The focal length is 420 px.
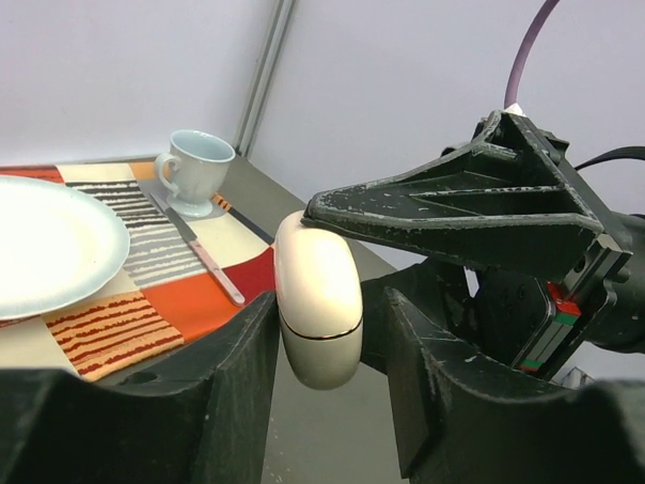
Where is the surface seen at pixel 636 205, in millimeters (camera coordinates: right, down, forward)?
(414, -48, 539)

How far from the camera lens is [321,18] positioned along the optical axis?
719 mm

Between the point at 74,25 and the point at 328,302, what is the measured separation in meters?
0.586

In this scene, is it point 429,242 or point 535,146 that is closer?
point 429,242

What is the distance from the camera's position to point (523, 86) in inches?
22.52

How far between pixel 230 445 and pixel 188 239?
0.487 metres

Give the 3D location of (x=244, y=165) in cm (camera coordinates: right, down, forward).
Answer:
(-14.7, -14.4, 78.3)

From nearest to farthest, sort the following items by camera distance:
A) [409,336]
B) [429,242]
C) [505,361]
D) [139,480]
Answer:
1. [139,480]
2. [409,336]
3. [429,242]
4. [505,361]

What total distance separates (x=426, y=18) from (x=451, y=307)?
0.582 meters

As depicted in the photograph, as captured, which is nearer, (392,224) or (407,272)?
(392,224)

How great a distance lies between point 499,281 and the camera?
0.169 meters

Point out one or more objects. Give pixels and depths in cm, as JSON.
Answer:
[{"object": "knife", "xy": [205, 258], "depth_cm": 51.1}]

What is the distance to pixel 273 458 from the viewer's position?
34.5 cm

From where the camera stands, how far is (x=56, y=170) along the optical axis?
516 mm

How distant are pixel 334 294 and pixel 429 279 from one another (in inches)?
3.79

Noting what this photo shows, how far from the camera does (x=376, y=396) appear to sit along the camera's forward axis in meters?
0.441

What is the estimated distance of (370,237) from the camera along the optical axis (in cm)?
12.3

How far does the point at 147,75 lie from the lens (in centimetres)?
63.0
